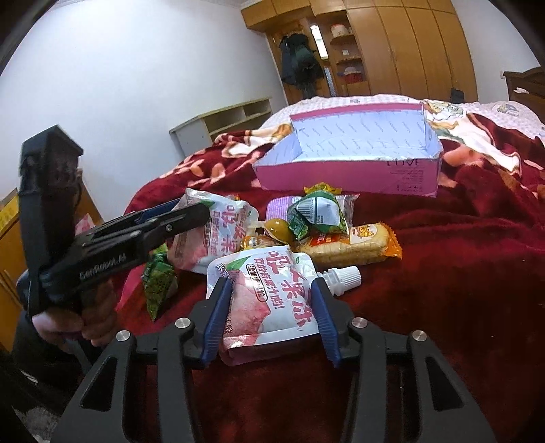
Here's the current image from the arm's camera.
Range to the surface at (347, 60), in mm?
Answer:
2219 millimeters
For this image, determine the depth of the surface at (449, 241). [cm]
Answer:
13.1 centimeters
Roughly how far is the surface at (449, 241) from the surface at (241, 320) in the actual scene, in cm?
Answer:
17.3 centimeters
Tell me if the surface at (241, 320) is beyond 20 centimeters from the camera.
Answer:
No
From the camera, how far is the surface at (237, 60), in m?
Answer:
2.064 meters
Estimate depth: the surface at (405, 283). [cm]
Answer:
12.1 centimeters
